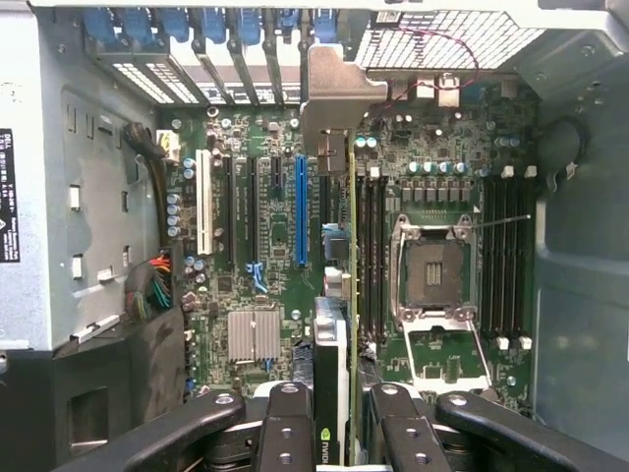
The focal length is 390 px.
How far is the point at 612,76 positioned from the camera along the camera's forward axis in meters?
0.233

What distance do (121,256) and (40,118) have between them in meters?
0.108

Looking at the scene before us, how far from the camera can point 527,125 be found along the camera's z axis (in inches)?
13.23

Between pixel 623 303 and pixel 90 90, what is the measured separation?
0.359 meters

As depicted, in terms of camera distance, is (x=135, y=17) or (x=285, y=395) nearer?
(x=285, y=395)

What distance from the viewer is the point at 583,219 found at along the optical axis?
0.941 feet

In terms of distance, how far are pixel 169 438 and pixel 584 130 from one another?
328 mm

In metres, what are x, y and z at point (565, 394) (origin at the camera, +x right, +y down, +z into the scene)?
(0.200, 0.122, 0.304)

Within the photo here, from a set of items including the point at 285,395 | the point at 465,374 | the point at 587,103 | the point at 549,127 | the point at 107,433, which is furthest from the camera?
the point at 465,374

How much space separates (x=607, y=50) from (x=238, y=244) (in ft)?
0.919

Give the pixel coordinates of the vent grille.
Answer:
(442, 40)

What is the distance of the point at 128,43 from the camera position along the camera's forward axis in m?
0.217

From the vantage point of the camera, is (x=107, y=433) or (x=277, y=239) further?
(x=277, y=239)

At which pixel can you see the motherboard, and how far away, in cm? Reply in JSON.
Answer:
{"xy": [442, 158], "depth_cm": 33.6}

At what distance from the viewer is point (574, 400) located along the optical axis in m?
0.293

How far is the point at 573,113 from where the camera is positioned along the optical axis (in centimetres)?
29.0

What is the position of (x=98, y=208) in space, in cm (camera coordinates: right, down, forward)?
(-13.2, -1.9, 23.7)

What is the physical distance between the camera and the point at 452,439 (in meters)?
0.094

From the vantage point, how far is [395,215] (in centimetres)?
33.7
